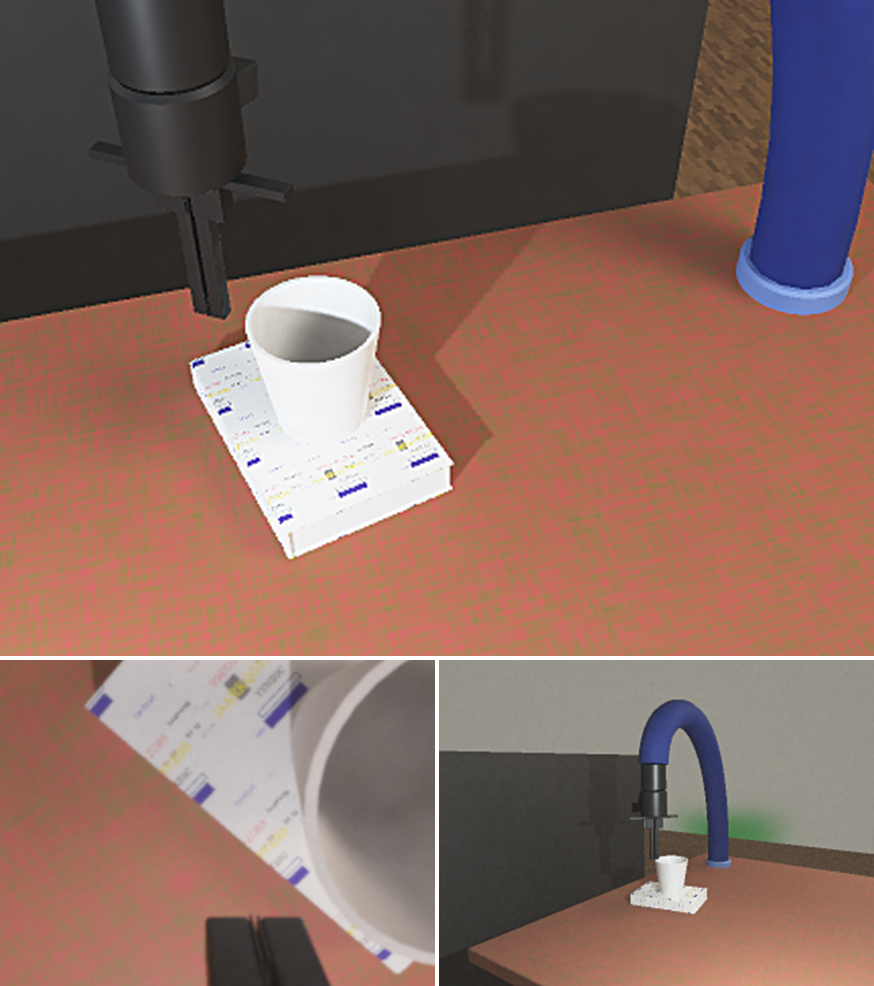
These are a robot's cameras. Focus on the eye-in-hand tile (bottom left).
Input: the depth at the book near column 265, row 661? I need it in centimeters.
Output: About 20 centimeters from the camera.
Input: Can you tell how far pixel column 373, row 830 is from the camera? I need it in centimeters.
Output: Around 21 centimeters.
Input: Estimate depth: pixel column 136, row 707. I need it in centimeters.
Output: 21 centimeters from the camera.
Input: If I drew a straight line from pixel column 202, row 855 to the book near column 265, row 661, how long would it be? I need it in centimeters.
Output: My estimate is 10 centimeters.
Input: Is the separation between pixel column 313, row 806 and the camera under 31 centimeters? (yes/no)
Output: yes
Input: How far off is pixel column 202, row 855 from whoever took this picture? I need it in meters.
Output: Close to 0.26 meters.
